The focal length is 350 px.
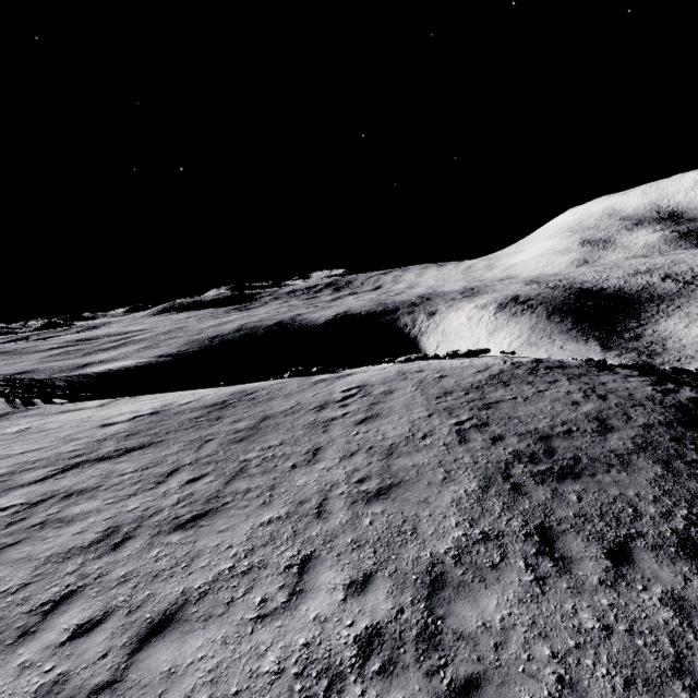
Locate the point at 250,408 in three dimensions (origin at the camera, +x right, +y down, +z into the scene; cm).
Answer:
(-418, 251, 1477)

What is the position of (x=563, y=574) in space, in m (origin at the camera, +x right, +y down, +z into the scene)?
(3.19, 3.36, 5.20)

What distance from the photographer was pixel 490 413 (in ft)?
36.6

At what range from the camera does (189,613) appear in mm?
5285

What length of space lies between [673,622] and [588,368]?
47.2ft

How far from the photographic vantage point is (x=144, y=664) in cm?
461

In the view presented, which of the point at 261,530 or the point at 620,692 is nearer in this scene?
the point at 620,692

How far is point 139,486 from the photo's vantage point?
9.34 meters

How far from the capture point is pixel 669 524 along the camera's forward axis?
606 centimetres

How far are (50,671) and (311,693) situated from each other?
365cm

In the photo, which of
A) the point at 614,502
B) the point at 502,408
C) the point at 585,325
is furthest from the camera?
the point at 585,325

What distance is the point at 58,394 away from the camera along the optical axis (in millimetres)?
23969

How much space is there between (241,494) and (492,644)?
5876 millimetres

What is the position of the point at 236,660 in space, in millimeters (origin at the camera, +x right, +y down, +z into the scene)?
(-1457, 4018, 4504)

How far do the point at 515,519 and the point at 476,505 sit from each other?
0.73m

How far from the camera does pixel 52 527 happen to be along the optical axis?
803 centimetres

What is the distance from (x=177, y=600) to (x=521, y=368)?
15.4 meters

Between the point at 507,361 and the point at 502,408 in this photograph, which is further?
the point at 507,361

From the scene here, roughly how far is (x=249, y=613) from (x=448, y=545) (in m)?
3.32

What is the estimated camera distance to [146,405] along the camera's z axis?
58.2ft

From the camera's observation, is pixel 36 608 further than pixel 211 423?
No

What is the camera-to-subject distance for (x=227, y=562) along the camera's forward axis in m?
6.21

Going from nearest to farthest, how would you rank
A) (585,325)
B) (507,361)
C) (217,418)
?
(217,418) < (507,361) < (585,325)
